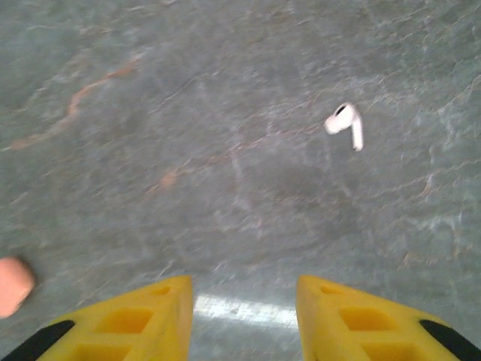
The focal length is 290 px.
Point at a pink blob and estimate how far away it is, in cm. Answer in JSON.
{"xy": [13, 286], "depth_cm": 28.6}
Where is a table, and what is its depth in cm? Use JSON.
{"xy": [189, 113], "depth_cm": 23.6}
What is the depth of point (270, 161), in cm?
22.3
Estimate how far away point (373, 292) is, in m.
0.215
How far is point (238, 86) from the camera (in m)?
0.223
